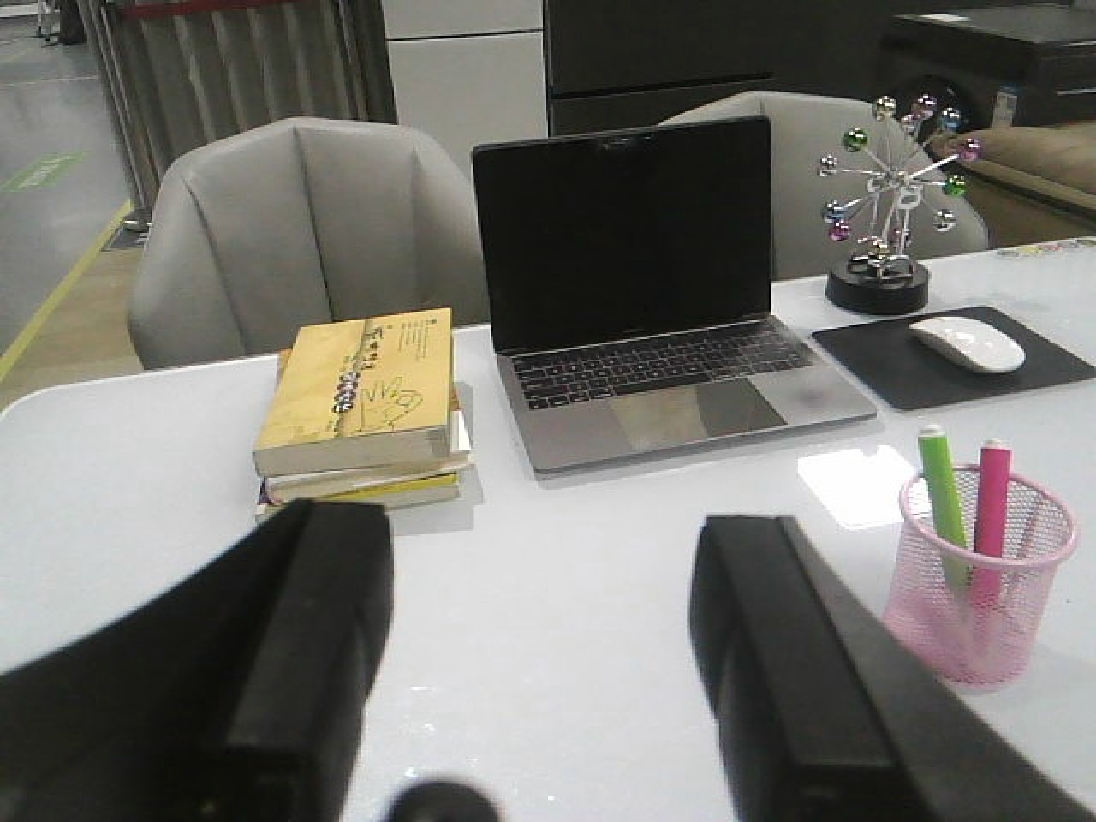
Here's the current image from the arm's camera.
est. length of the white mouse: 10.2 cm
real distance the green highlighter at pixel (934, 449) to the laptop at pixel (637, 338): 40.9 cm
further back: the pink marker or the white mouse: the white mouse
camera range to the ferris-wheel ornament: 90.4 cm
